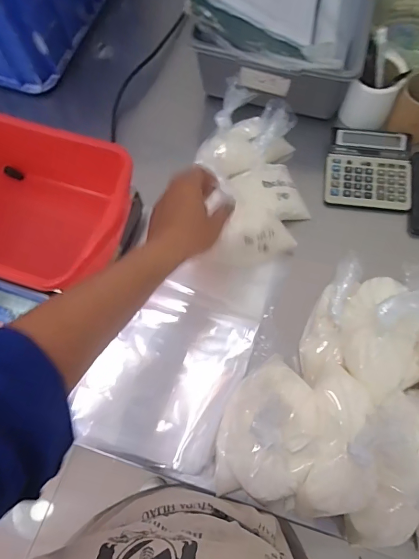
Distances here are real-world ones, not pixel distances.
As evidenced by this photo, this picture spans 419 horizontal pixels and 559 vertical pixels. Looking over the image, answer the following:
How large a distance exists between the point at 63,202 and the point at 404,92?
2.085ft

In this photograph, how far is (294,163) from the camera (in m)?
0.745

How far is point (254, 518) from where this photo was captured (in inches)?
16.16

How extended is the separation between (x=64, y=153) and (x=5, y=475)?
557mm

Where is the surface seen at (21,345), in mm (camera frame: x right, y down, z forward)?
(-153, 57, 322)

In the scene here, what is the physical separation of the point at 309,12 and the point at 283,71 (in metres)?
0.243

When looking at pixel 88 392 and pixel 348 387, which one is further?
pixel 88 392

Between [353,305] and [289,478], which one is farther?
[353,305]

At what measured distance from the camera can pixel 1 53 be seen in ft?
2.687

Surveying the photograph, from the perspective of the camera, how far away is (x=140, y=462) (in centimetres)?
55.4

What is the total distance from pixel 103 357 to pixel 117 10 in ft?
2.790

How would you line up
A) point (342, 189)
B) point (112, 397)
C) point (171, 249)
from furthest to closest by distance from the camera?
point (342, 189) > point (112, 397) > point (171, 249)

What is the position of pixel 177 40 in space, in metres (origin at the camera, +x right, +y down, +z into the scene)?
(-0.062, -0.494, 0.872)

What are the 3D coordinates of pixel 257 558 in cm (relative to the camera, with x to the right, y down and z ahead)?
(4.0, 23.3, 29.4)

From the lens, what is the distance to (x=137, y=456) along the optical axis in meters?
0.554

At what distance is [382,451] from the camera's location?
1.438 ft

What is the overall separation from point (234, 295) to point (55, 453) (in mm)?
359

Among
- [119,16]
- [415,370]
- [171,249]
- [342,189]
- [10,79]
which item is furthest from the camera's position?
[119,16]

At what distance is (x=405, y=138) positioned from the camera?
72.5 cm

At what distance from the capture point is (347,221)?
688 mm

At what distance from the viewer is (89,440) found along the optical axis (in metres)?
0.536

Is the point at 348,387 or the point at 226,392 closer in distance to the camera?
the point at 348,387
